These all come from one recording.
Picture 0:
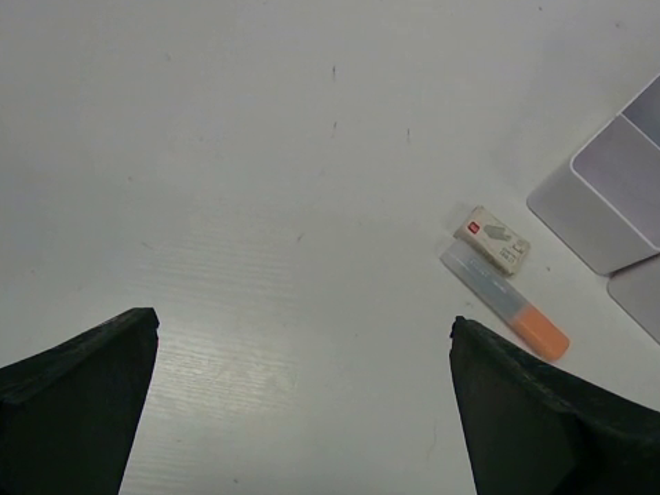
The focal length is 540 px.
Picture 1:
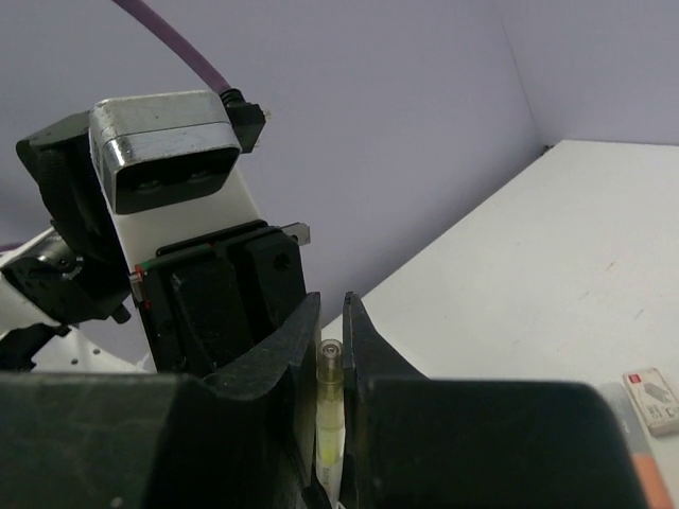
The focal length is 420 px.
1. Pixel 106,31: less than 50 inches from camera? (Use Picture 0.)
yes
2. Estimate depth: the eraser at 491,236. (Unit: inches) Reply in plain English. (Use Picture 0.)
It's roughly 17 inches from the lens.
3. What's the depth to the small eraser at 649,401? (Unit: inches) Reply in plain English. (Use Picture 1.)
Somewhere near 14 inches.
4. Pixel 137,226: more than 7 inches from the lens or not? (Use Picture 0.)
yes
